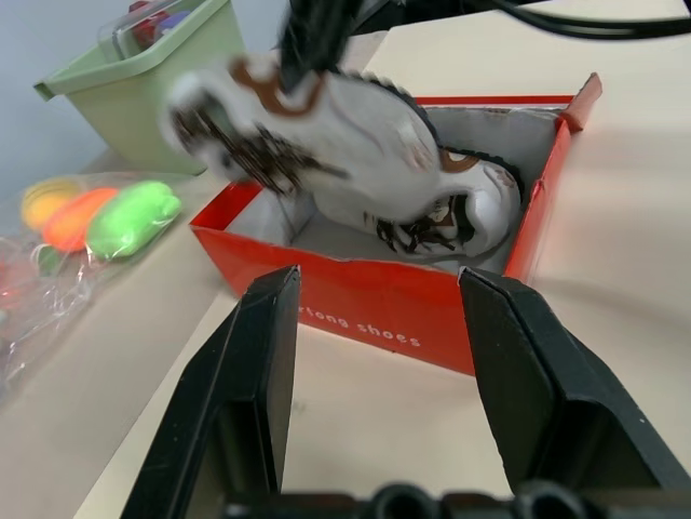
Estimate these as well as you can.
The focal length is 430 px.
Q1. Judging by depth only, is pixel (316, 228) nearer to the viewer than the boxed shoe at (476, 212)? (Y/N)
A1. N

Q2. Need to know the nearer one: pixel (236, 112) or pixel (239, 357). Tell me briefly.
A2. Pixel (239, 357) is the nearer one.

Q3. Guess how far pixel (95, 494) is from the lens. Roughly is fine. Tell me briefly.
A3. 245 mm.

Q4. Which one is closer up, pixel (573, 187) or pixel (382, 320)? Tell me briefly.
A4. Pixel (382, 320) is closer to the camera.

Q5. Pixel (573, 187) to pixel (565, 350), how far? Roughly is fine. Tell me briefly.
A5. Close to 295 mm.

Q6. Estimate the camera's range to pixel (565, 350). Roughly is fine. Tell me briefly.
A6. Somewhere near 65 mm.

